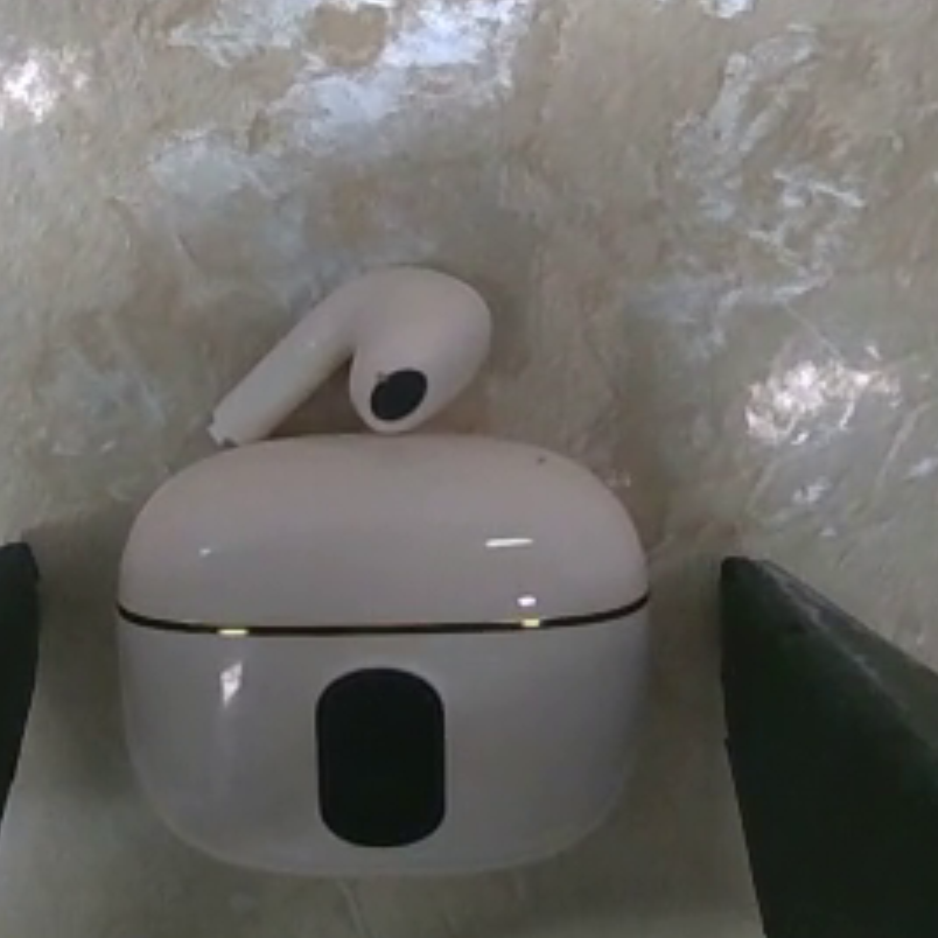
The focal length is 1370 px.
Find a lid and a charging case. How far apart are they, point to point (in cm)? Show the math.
Lid: pixel (330, 530), depth ~ 12.8 cm
Charging case: pixel (383, 635), depth ~ 12.8 cm
Difference in the image plane ~ 1.1 cm
Depth difference = 12.8 - 12.8 = 0.0 cm
Total distance = sqrt(difference in the image plane**2 + depth difference**2) = sqrt(1.1**2 + 0.0**2) = 1.1 cm
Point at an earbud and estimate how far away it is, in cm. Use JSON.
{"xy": [407, 327], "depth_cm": 13.3}
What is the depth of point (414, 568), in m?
0.128
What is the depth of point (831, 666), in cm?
10.7
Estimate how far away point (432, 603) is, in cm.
12.8
